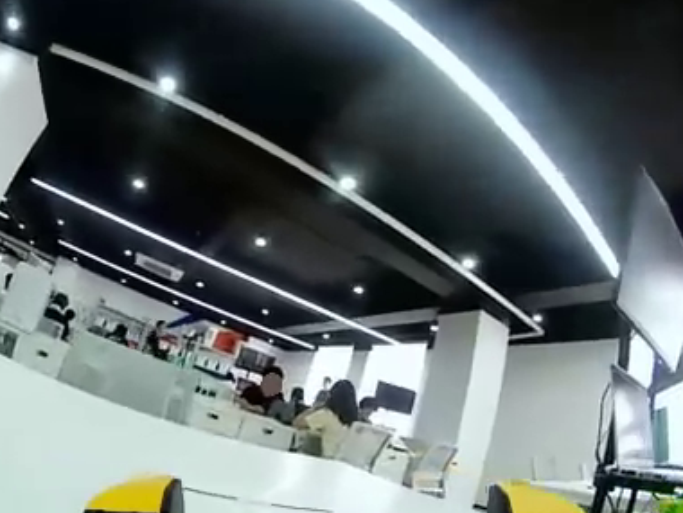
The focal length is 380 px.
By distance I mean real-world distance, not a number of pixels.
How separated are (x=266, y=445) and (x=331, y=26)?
9.237 ft

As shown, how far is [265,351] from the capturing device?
5.498 m

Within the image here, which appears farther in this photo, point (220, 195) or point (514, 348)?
point (514, 348)

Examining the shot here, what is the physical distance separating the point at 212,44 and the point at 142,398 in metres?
2.421

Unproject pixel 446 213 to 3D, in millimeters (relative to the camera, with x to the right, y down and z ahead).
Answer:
(1004, -426, 3528)

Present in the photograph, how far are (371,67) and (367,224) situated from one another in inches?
73.83

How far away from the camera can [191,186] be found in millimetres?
4070

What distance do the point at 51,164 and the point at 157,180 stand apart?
1.891 metres

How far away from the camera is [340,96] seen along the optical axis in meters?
2.619

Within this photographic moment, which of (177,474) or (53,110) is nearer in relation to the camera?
(177,474)

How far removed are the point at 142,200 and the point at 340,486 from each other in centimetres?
478.7

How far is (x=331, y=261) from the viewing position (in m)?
4.905

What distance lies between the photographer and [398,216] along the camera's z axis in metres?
3.813

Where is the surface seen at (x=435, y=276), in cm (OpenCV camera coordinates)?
(113.8, 22.5, 447.2)

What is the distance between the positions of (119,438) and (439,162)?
293.3 centimetres

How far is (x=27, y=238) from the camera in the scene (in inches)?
182.06

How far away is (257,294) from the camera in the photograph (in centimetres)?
553.3

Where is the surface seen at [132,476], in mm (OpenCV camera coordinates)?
(-271, 274, 371)

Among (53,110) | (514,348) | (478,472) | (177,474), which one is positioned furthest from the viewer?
(514,348)

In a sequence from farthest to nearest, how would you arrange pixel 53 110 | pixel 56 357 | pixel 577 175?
1. pixel 53 110
2. pixel 577 175
3. pixel 56 357

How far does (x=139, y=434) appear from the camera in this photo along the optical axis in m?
0.616

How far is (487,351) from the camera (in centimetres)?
440.1

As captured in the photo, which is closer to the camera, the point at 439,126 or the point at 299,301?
the point at 439,126
